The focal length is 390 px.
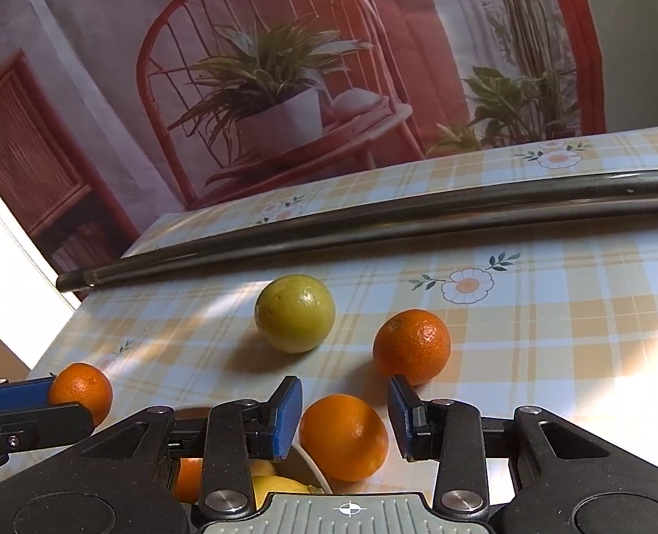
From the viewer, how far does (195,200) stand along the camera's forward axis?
2.198 feet

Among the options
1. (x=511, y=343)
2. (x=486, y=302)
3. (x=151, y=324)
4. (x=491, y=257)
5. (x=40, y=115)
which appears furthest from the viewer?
(x=40, y=115)

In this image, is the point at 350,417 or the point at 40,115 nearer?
the point at 350,417

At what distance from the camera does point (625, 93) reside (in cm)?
87.4

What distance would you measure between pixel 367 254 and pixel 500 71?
1.945ft

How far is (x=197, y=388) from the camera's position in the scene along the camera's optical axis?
0.252 metres

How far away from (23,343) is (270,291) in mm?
1182

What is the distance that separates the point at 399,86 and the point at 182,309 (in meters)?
0.525

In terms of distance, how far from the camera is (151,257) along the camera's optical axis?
0.414 m

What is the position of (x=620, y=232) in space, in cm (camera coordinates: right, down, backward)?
(17.9, -2.4, -19.9)

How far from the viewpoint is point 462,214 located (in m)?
0.248

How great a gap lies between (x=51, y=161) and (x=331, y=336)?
615mm

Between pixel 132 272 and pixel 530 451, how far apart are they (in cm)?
46.2

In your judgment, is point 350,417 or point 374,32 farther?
point 374,32

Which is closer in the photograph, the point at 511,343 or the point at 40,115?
the point at 511,343

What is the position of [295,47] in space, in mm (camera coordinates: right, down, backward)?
(-56, -349, -565)

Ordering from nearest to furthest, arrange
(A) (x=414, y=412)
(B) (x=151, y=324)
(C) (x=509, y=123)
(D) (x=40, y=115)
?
(A) (x=414, y=412)
(B) (x=151, y=324)
(D) (x=40, y=115)
(C) (x=509, y=123)

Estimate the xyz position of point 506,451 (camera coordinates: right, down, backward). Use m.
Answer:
(0.042, 0.044, -0.081)

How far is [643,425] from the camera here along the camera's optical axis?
0.116 meters

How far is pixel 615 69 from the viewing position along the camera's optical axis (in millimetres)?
843

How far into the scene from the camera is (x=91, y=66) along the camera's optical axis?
500 mm

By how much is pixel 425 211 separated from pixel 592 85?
2.489ft

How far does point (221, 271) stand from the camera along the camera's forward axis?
36.6 centimetres
